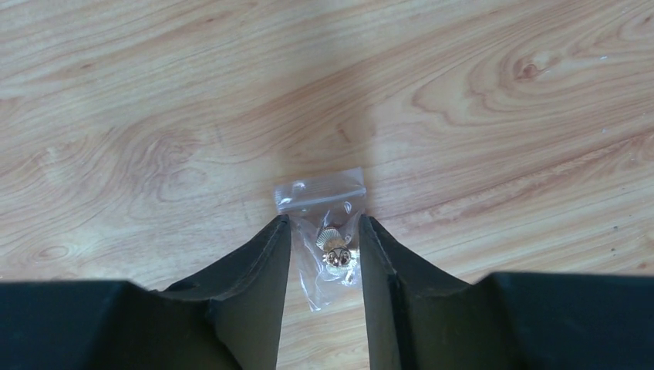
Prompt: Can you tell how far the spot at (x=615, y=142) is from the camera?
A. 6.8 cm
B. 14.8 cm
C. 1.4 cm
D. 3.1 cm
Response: B

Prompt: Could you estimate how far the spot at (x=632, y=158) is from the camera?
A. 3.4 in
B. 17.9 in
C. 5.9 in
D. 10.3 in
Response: C

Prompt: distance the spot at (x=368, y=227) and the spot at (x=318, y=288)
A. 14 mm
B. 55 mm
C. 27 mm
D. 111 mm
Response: B

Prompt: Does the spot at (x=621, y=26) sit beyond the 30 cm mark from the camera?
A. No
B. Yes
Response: A

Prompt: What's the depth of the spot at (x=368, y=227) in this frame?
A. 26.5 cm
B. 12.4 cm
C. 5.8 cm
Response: B

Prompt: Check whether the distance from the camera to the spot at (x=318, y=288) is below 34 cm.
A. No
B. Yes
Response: B

